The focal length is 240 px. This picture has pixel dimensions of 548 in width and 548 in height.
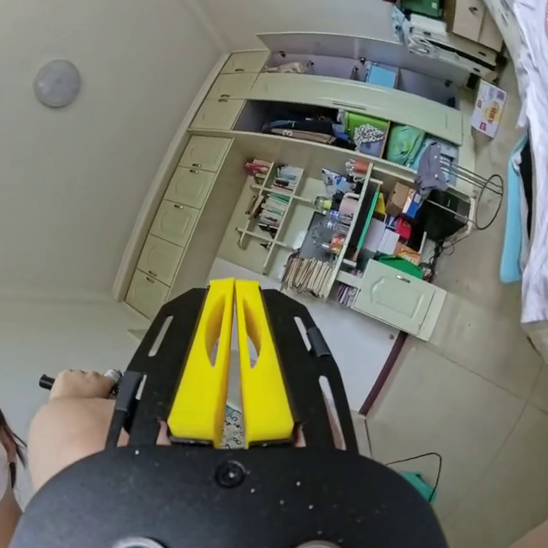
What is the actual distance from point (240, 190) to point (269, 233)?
640mm

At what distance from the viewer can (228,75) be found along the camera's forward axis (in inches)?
90.58

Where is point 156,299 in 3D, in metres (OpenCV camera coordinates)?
(-1.219, 0.254, 2.325)

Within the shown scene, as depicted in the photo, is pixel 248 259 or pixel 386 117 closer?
pixel 386 117

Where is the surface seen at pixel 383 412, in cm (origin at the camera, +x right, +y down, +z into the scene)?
(98.5, 115.3, 180.1)

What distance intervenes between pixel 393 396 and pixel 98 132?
3.42 meters

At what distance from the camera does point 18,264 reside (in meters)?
1.32

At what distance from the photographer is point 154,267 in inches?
93.41

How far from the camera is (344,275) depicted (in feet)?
6.36

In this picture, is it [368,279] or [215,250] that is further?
[215,250]

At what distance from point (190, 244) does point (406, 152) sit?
2176mm

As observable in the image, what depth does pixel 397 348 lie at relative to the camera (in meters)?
2.18

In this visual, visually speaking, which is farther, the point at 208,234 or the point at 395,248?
the point at 208,234

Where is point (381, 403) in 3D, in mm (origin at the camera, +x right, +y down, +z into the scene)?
(1029, 1161, 1966)

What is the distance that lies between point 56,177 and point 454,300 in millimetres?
3196

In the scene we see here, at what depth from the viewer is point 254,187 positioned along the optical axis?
2668 mm

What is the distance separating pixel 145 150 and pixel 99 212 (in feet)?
2.63

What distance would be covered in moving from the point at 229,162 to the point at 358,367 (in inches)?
98.18

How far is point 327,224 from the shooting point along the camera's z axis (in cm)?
204.5

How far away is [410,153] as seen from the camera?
5.903ft

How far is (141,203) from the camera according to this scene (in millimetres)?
2342
